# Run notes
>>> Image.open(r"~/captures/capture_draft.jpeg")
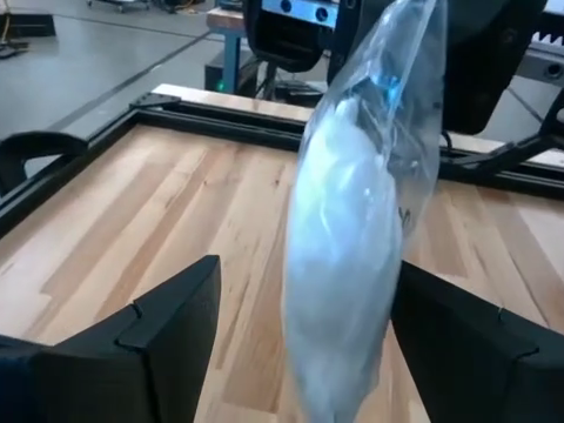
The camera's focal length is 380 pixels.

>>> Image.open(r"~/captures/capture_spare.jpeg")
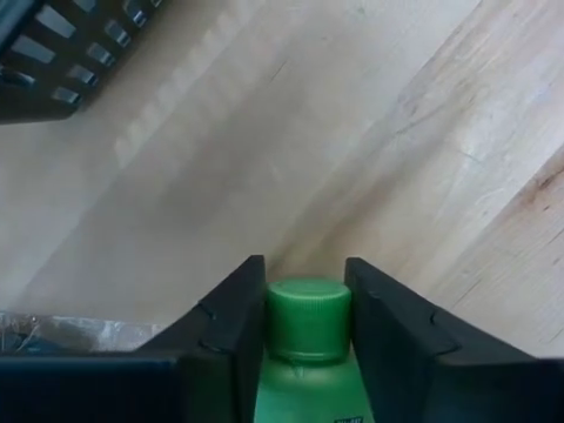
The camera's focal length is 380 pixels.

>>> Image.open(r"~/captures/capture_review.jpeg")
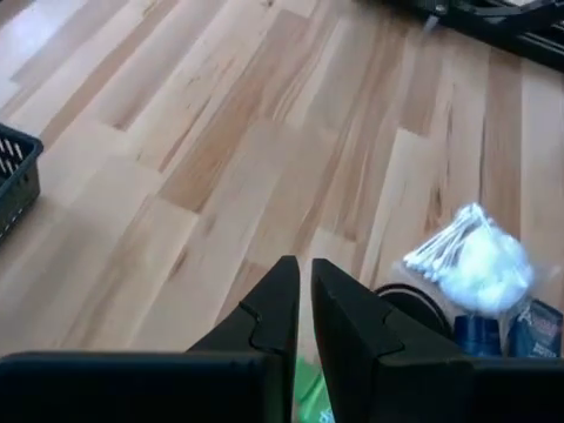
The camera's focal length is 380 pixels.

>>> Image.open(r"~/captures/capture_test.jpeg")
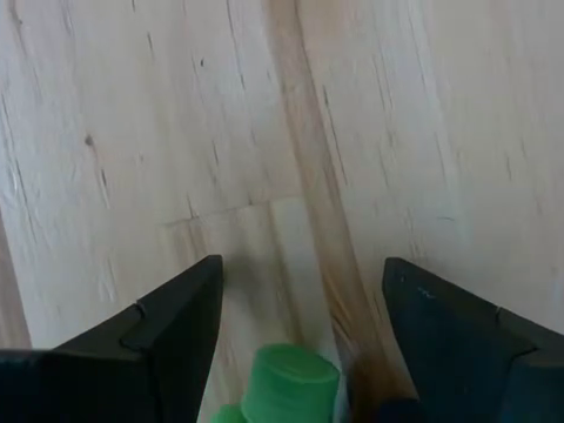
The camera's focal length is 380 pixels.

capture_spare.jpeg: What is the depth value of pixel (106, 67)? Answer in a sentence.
Pixel (106, 67) sits about 10.5 cm away.
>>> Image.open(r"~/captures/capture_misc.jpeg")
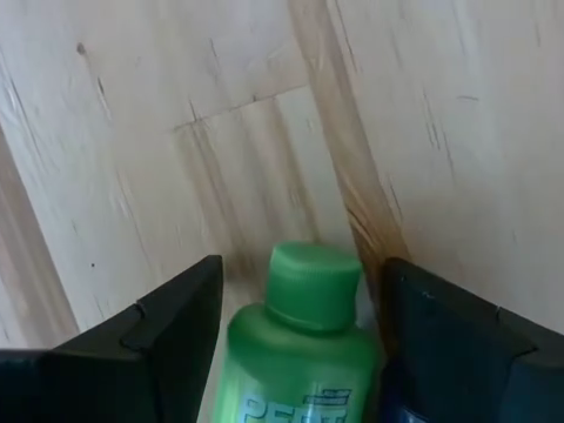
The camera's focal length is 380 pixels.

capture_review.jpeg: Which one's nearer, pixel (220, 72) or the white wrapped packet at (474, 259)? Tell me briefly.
The white wrapped packet at (474, 259), it seems.
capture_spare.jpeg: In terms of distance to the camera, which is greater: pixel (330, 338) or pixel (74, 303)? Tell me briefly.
Probably pixel (74, 303).
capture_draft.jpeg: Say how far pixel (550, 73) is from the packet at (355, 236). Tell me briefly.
Estimated: 13.1 cm.
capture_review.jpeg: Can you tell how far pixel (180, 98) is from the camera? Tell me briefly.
34.8 cm from the camera.
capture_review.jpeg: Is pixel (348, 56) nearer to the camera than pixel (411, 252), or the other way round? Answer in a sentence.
Pixel (411, 252) is nearer the lens.
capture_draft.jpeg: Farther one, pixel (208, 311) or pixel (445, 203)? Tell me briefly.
pixel (445, 203)
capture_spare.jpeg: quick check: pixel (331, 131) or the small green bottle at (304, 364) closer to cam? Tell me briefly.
The small green bottle at (304, 364).
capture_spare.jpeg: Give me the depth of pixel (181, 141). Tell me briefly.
Close to 11.0 cm.
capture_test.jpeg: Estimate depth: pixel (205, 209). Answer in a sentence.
It's about 11.1 cm away.
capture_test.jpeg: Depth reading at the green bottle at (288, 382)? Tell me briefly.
9.5 cm from the camera.
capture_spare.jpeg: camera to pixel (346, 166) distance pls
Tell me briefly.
Roughly 10.9 cm from the viewpoint.
